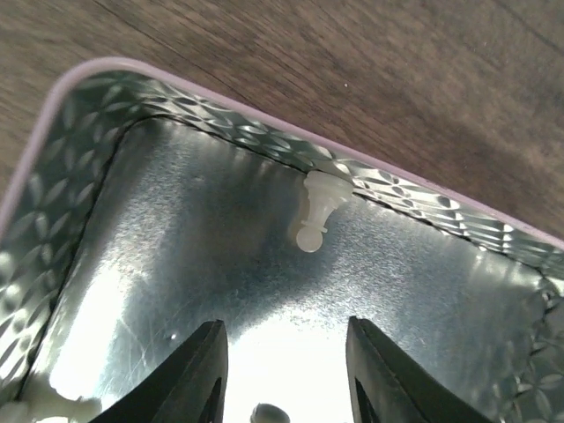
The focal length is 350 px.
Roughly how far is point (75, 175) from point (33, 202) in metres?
0.016

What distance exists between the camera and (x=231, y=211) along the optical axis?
0.116 meters

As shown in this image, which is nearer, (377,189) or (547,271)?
(377,189)

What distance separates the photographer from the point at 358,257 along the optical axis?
12.4cm

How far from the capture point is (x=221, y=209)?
0.378 feet

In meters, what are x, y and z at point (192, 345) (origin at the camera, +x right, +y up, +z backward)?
(-0.020, -0.029, -0.075)

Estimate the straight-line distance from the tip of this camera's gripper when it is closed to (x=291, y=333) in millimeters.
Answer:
27

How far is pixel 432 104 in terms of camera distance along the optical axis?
13.0 cm

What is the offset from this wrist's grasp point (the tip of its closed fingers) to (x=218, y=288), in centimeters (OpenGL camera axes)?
(-2.3, 1.0, -2.1)

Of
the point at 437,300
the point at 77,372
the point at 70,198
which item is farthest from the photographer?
the point at 437,300

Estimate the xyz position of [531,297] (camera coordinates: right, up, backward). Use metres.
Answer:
(0.099, -0.033, -0.137)

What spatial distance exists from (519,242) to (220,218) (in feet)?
0.318

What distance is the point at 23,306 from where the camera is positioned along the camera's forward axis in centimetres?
8.5

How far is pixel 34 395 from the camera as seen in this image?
10.1 cm

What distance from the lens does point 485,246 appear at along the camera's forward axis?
0.431 feet

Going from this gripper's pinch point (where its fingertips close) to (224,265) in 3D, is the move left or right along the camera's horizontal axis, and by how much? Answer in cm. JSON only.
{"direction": "left", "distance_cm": 2.1}

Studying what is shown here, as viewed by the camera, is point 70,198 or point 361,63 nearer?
point 70,198

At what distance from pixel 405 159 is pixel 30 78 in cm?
12.8

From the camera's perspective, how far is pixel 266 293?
0.119m

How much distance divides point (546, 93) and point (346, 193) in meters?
0.102

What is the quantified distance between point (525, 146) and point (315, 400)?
12.8cm

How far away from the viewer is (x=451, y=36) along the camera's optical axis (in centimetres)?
13.1

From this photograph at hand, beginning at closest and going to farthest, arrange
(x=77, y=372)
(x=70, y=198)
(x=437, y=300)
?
1. (x=70, y=198)
2. (x=77, y=372)
3. (x=437, y=300)

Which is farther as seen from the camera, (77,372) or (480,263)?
(480,263)

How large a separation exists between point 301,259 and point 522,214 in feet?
0.306

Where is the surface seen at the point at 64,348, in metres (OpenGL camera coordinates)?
(-0.069, -0.042, -0.107)

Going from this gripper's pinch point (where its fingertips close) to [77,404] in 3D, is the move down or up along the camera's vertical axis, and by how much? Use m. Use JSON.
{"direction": "down", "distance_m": 0.025}
